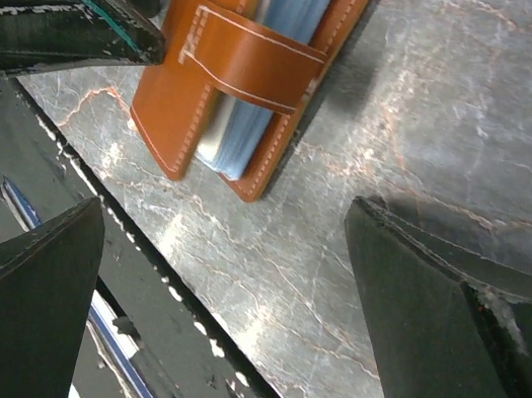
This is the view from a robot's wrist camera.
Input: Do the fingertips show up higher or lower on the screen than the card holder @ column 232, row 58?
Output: lower
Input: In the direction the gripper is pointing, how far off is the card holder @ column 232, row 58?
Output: 1.0 inches
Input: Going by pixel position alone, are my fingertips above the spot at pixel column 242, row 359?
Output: yes
